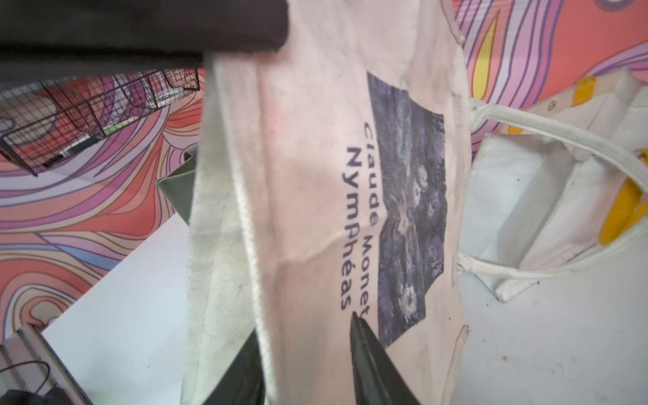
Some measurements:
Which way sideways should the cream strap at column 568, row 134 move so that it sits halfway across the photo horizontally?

left

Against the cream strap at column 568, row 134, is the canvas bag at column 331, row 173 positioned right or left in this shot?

left

